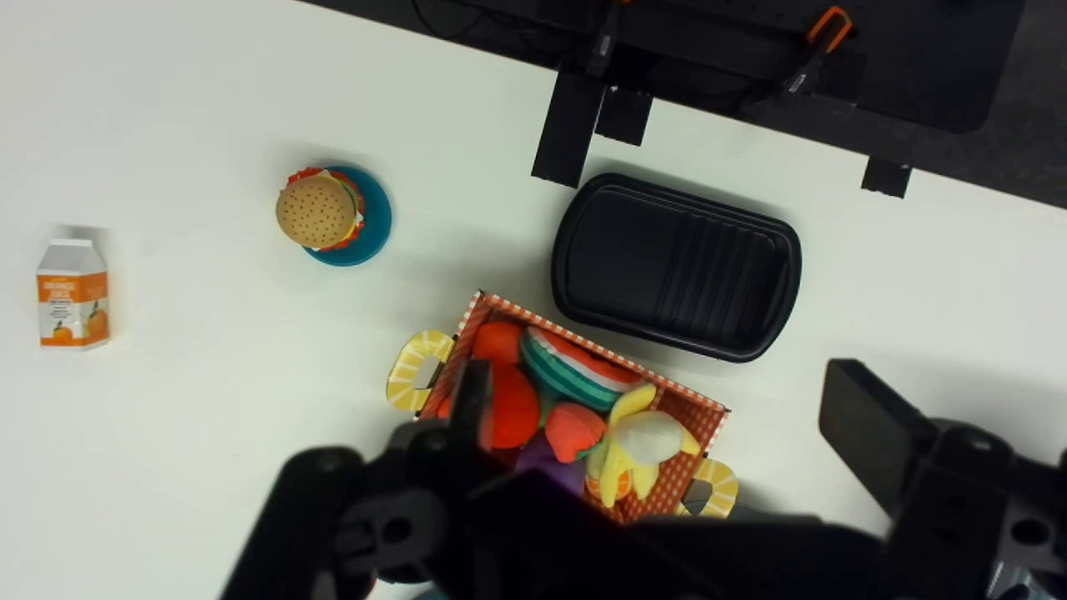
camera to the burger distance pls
55.4 centimeters

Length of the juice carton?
10.7 centimeters

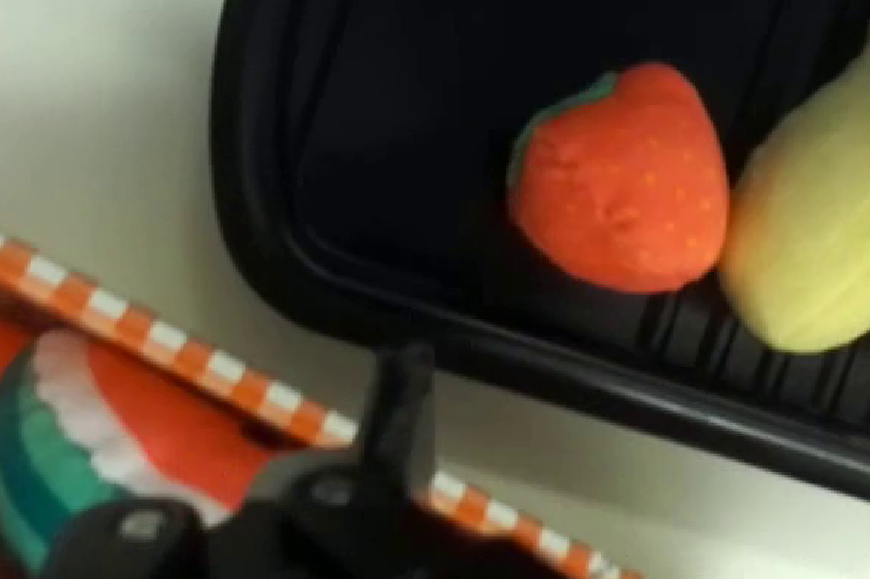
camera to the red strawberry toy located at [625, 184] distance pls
23.9 centimeters

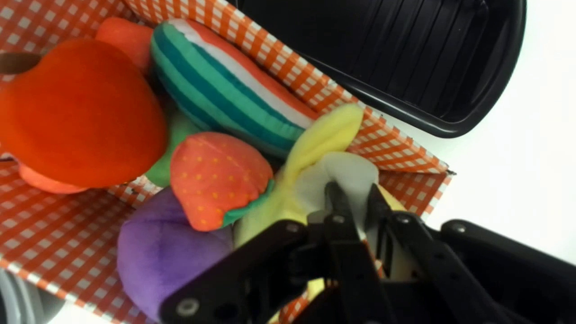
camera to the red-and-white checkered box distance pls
18.8 centimeters

